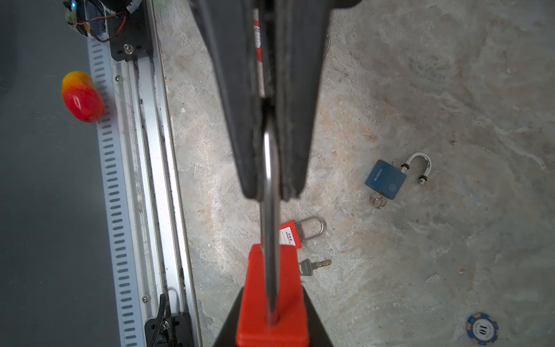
With a dark bar growing down from the image's top, would the blue padlock at column 386, row 177 stay uncovered longer than the poker chip at column 482, row 329?
1: yes
2: no
Answer: 2
If the poker chip at column 482, row 329 were mistakenly moved to exactly where the small key at column 307, row 266 is, would it shift to the right or left?
1: right
2: left
Answer: 2
A sideways reach starts at the poker chip at column 482, row 329 and ends at the red padlock at column 290, row 237. Which image direction is that, right or left?
1: right
2: left
Answer: 2
Which direction, right or left, do you sweep the blue padlock at column 386, row 177 to get it farther from the gripper, as the camera sees it?
1: left
2: right
Answer: 2
From the camera's view, which way would the blue padlock at column 386, row 177 have to be slid to move it toward the gripper, left or right?
1: right
2: left
Answer: 2
